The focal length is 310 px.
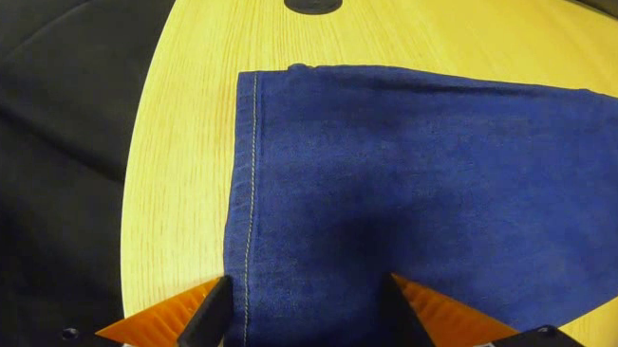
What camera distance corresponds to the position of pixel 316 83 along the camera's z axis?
0.20 metres

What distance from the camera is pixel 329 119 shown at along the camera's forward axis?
0.614ft

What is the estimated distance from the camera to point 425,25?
23.8 cm

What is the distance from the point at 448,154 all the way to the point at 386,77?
0.07 meters

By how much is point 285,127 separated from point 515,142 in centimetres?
16.5

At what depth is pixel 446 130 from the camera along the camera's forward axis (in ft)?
0.61

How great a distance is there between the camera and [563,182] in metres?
0.17

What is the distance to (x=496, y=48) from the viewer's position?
229 mm

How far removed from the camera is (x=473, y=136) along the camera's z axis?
7.25 inches

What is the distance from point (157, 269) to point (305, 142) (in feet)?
0.41

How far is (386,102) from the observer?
0.19 meters

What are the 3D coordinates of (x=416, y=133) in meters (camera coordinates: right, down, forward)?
(0.069, -0.029, 0.185)

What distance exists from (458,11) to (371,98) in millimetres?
188

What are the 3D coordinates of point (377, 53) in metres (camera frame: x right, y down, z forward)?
(0.055, -0.108, 0.219)

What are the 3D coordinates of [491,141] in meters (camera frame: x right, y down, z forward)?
(0.127, -0.024, 0.183)

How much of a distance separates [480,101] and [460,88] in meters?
0.02

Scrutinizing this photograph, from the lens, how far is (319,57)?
0.709 ft

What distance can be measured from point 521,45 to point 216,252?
0.35m
